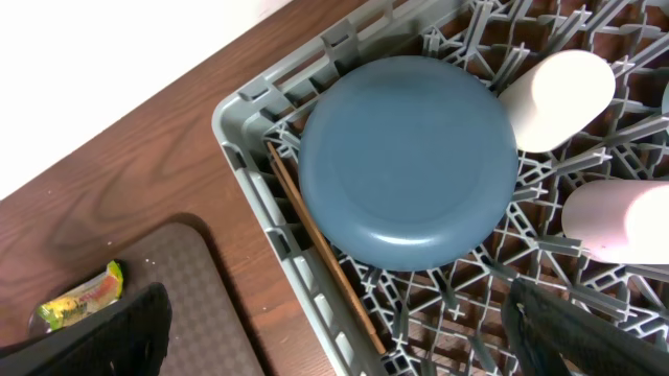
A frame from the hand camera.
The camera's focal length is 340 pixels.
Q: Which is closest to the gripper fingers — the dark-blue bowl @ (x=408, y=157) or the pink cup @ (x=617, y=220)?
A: the dark-blue bowl
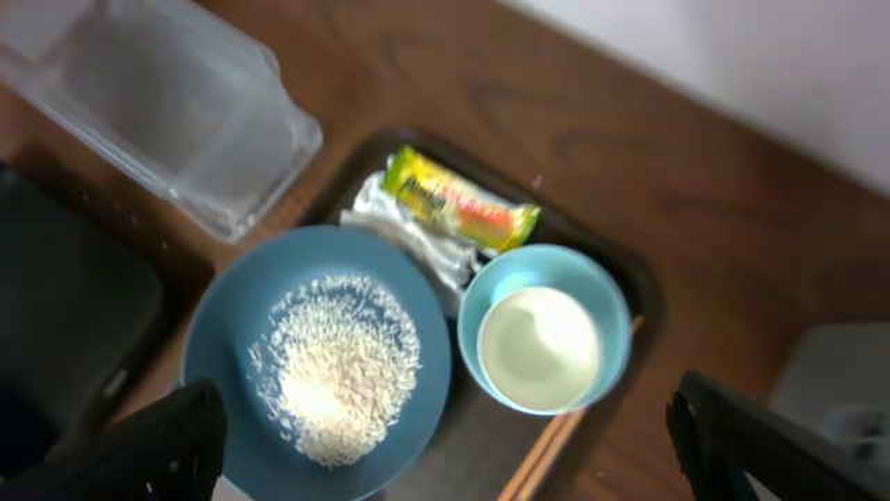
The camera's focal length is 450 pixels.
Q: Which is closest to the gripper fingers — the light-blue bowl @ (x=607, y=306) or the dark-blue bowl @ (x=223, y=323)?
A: the light-blue bowl
